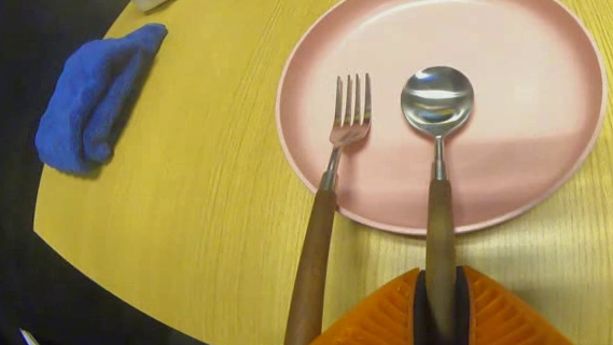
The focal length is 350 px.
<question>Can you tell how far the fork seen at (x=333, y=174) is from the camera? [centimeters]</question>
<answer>18.6 centimeters</answer>
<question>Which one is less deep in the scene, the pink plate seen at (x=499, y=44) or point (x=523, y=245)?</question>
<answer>point (x=523, y=245)</answer>
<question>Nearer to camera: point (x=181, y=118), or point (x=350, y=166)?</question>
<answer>point (x=350, y=166)</answer>
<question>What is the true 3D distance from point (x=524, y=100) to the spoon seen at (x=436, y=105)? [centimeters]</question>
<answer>5.6 centimeters</answer>
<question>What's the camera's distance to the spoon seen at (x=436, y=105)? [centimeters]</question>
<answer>18.6 centimeters</answer>
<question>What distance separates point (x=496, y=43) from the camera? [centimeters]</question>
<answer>19.4 centimeters</answer>
